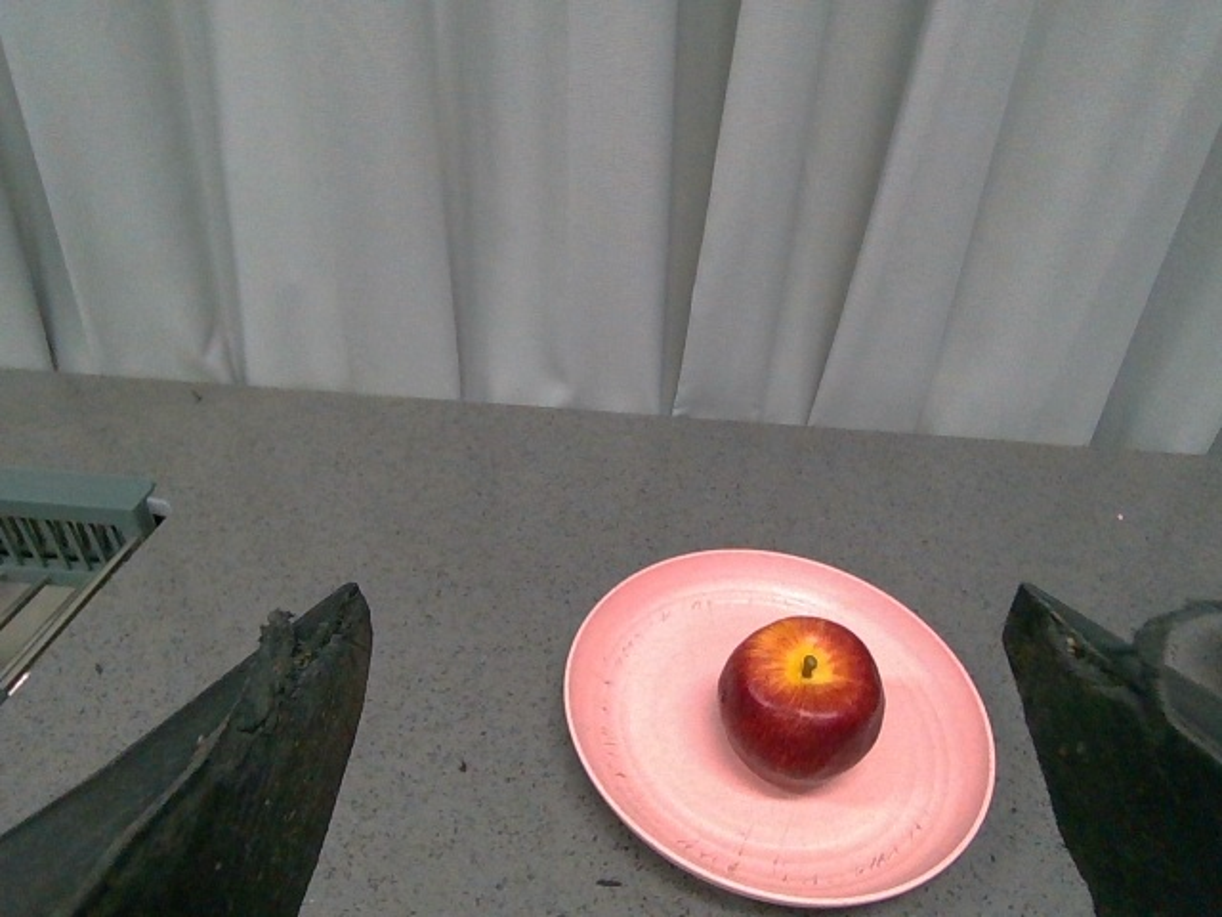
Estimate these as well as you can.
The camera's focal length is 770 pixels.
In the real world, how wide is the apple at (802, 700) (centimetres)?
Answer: 7.7 cm
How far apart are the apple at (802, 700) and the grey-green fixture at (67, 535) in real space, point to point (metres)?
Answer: 0.560 m
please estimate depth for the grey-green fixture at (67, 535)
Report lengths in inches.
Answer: 22.9 in
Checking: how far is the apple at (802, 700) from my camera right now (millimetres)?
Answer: 354 mm
